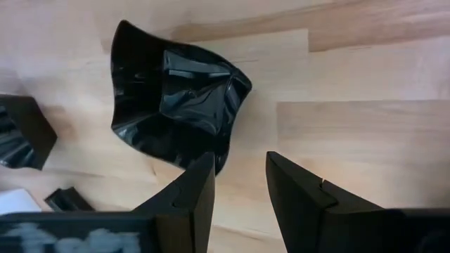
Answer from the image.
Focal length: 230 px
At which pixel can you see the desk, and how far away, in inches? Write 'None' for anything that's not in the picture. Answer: (365,133), 6 in
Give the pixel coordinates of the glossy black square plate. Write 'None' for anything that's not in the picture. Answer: (176,98)
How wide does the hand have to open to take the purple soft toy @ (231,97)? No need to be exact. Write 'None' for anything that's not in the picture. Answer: None
